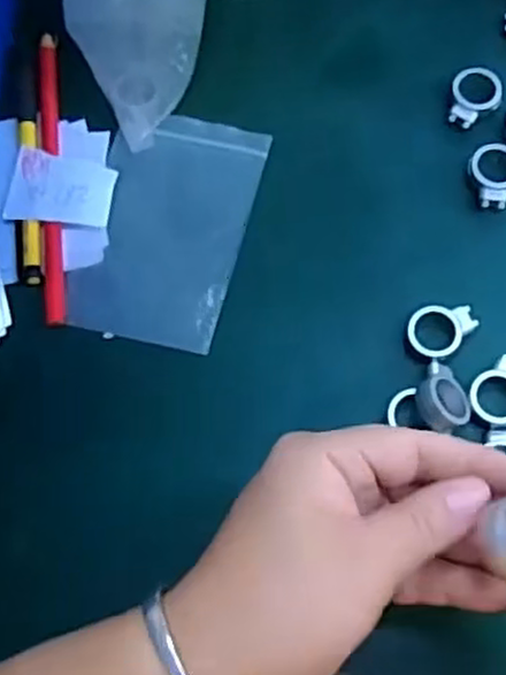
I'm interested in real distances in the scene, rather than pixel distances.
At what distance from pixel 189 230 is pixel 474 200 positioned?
0.146 meters

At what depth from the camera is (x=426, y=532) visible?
0.252 metres

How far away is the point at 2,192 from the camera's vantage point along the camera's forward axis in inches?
16.32

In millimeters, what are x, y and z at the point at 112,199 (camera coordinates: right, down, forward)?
(-71, -71, 414)

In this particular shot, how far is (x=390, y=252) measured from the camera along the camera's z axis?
393mm

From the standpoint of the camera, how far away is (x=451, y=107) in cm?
41.5

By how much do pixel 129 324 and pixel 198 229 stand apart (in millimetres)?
60

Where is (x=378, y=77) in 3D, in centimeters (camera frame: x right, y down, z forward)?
(6.9, -14.1, 42.8)

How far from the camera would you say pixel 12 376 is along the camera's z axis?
385 mm

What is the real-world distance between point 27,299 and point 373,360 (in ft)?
0.562

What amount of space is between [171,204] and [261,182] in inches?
1.87

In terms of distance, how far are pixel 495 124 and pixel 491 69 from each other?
3.2cm

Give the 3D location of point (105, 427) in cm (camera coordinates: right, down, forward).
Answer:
(-6.9, 4.1, 38.1)

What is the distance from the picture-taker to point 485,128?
1.350 feet

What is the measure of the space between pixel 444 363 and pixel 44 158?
229 millimetres

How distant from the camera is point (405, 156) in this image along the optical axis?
410 mm

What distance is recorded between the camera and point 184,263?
0.405 meters

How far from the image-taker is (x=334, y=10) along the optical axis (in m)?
0.446
